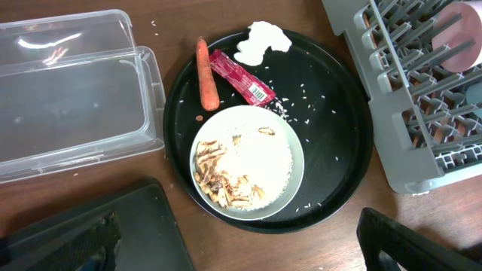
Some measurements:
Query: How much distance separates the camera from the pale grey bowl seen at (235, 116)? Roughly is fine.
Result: Approximately 42 centimeters.
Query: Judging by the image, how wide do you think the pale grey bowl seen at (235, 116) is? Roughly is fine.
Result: Approximately 19 centimeters.
